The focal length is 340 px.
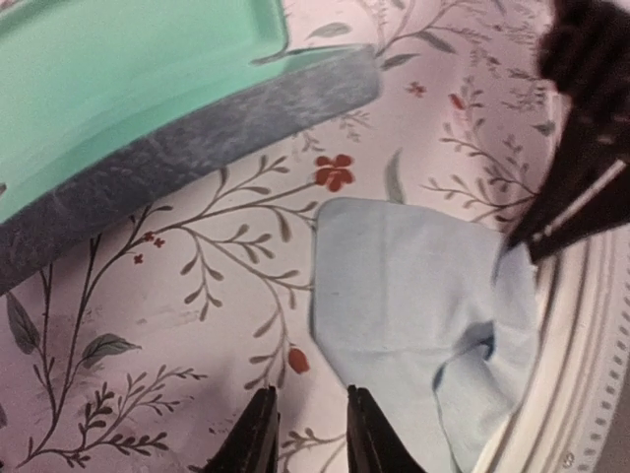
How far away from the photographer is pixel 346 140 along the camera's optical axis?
14.4 cm

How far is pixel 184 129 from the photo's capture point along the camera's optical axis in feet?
0.23

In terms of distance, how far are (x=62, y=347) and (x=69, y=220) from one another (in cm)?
7.5

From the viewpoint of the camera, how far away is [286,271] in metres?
0.13

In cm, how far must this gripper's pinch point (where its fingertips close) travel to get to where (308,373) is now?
2.7

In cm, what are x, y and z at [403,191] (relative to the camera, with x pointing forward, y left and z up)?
(14.4, -4.0, 1.8)

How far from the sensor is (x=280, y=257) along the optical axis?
0.13m

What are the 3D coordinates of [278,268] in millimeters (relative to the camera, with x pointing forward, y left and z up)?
(127, 13, -14)

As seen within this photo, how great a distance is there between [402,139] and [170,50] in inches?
4.47

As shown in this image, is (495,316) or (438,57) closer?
(495,316)

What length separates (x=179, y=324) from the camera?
0.12 meters

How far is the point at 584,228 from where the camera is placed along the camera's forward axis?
10.6 centimetres

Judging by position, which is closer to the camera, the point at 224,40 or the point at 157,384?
the point at 157,384

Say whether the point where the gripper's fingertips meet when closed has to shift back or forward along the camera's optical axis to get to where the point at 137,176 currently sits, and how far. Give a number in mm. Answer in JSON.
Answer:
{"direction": "back", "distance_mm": 24}

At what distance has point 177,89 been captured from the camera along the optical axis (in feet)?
0.40

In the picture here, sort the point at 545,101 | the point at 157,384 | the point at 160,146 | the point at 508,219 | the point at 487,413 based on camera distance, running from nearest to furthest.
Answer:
the point at 160,146 < the point at 157,384 < the point at 487,413 < the point at 508,219 < the point at 545,101

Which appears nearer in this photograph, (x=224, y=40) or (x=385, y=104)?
(x=224, y=40)

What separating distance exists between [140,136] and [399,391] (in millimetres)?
129

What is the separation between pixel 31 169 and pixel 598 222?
0.23 meters

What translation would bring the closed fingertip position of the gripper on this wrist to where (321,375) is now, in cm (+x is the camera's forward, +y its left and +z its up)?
(2.8, -0.3, -0.4)

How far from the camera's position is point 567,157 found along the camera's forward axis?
108 mm

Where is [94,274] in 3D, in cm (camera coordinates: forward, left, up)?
(11.2, 8.5, -1.7)

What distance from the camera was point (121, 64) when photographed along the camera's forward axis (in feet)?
0.38

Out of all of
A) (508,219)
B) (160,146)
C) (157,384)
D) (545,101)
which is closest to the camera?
(160,146)

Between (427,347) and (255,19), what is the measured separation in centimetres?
16.5

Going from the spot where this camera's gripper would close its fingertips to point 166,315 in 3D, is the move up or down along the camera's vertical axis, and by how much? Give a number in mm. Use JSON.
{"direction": "up", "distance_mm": 20}

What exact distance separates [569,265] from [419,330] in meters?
0.11
